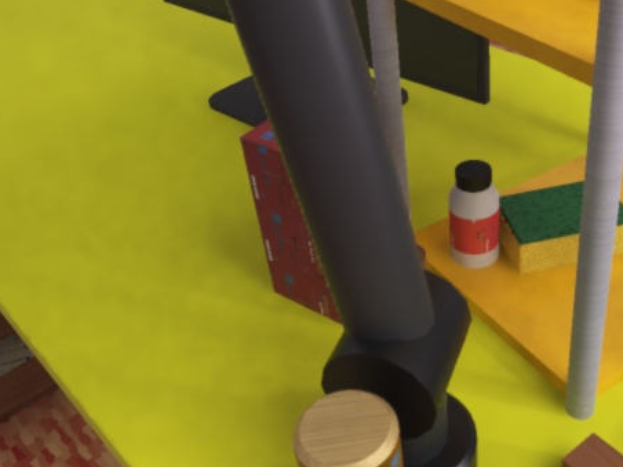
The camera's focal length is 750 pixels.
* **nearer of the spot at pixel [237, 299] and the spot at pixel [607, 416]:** the spot at pixel [607, 416]
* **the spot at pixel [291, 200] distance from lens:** 22.7 in
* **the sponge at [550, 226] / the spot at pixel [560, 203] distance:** 1.4 in
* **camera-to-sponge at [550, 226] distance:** 23.9 in
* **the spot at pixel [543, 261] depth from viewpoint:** 24.2 in
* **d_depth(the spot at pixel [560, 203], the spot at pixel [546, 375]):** 3.4 in
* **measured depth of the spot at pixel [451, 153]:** 32.1 in
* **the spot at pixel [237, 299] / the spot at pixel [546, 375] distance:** 10.7 in
